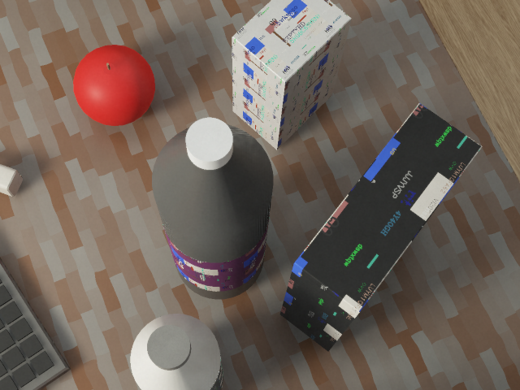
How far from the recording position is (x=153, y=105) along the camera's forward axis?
2.888 ft

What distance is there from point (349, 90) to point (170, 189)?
0.359 meters

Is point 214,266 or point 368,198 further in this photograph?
point 214,266

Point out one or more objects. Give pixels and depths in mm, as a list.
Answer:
- bottle [176, 355]: 585 mm

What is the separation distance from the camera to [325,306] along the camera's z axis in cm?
65.7

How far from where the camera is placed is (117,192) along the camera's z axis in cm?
85.0

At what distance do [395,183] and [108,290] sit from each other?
328 millimetres

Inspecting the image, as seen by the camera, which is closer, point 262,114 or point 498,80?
point 262,114

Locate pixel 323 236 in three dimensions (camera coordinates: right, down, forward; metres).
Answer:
(0.046, 0.030, 0.616)

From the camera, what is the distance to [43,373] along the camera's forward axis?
0.781 meters

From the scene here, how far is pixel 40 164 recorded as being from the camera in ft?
2.813

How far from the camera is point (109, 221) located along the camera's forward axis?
841 millimetres

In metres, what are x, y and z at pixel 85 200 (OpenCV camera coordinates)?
(-0.174, 0.005, 0.847)

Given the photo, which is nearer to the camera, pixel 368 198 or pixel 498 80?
pixel 368 198

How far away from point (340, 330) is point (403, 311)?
14.8cm

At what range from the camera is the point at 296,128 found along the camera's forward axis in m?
0.867

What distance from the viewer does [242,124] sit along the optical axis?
876mm

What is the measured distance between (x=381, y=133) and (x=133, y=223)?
270 mm
